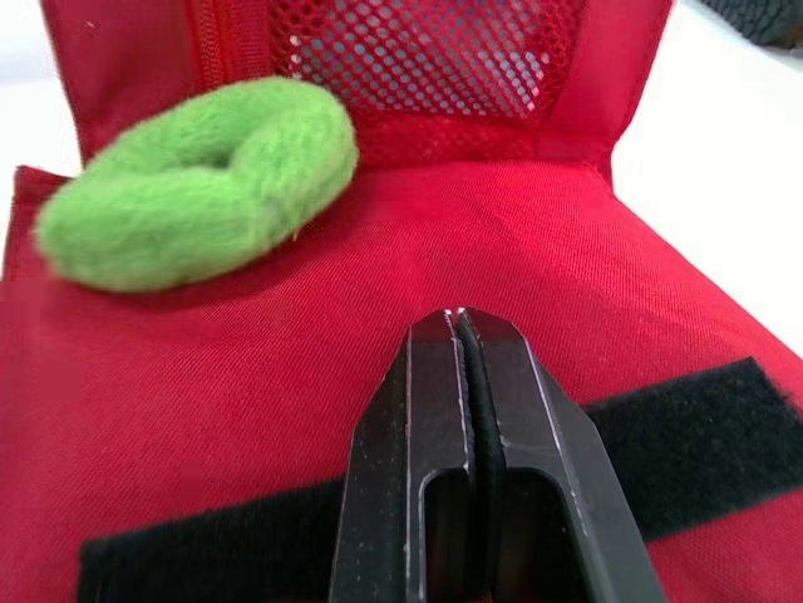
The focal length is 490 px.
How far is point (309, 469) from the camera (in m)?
0.08
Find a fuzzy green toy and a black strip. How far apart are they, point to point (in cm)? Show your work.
Fuzzy green toy: pixel (216, 179), depth ~ 9.8 cm
Black strip: pixel (707, 445), depth ~ 8.6 cm
Gap across the image ~ 10.4 cm
Depth gap = 9.8 - 8.6 = 1.2 cm
Total distance = sqrt(gap across the image**2 + depth gap**2) = sqrt(10.4**2 + 1.2**2) = 10.5 cm
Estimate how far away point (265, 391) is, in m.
0.09
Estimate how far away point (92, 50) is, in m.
0.10
